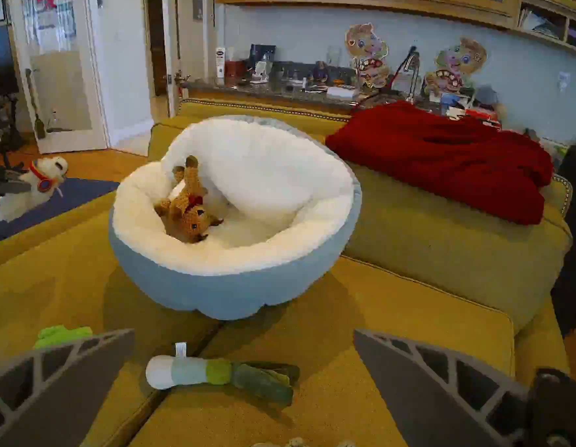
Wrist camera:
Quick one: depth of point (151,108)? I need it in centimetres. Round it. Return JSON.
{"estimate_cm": 403}

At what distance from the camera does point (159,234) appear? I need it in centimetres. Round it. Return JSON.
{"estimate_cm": 53}

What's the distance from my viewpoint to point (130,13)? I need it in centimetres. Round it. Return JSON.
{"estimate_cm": 320}

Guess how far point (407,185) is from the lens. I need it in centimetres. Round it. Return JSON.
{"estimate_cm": 82}

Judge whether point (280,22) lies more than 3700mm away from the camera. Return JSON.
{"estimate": false}

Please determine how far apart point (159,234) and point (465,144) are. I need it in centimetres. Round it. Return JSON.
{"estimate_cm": 81}

